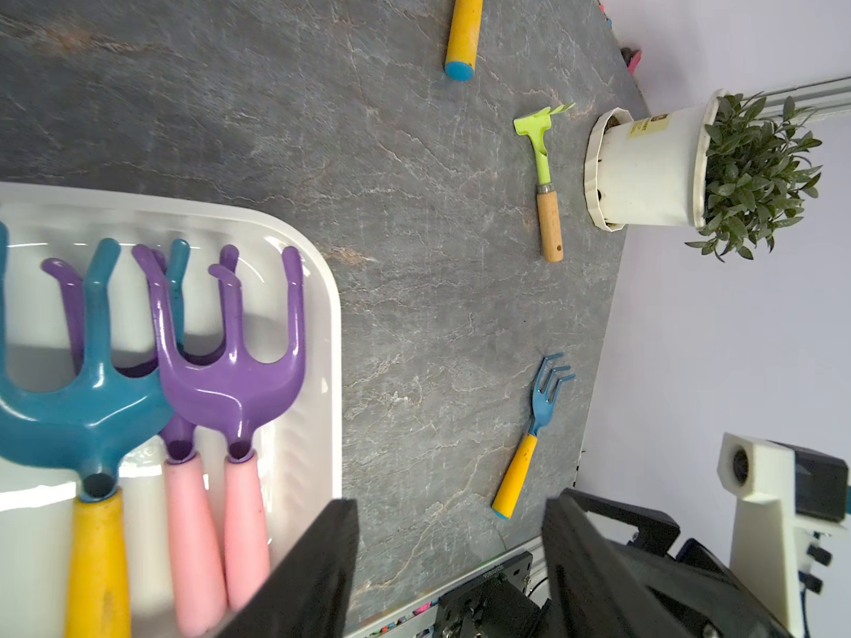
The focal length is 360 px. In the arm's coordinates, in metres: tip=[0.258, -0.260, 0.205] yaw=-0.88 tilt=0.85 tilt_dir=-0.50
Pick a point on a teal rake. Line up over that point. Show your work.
Teal rake: at (78, 409)
Spot straight below the gripper: (246, 376)
Offset right in the picture ≈ -0.065 m
Offset up in the picture ≈ -0.001 m
Picture right, in the arm's axes = (cos(yaw), sin(yaw)) = (cos(-0.88), sin(-0.88)) = (0.637, -0.771)
Picture up, in the arm's axes = (-sin(yaw), cos(yaw)) = (0.771, 0.637)
Move = offset right × picture right + offset up × picture up = -0.065 × (0.637, -0.771) + (-0.001) × (0.771, 0.637) = (-0.042, 0.049) m
Goal = tip + move = (0.258, -0.260) + (-0.042, 0.049) = (0.216, -0.211) m
Distance to move = √((-0.042)² + 0.049²) = 0.065 m
Already lined up (within 0.02 m)? 0.065 ≥ 0.02, so no
